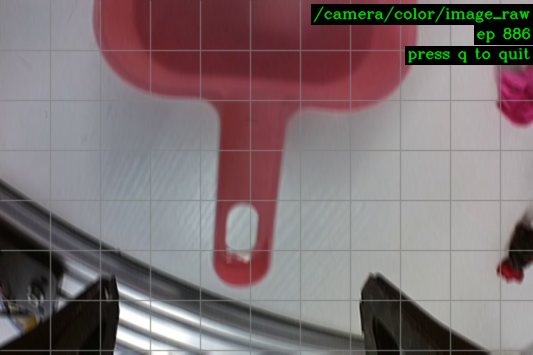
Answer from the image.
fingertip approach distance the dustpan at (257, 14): 8.6 cm
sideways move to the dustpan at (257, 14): Right by 0.8 cm
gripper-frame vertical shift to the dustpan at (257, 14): Up by 8.5 cm
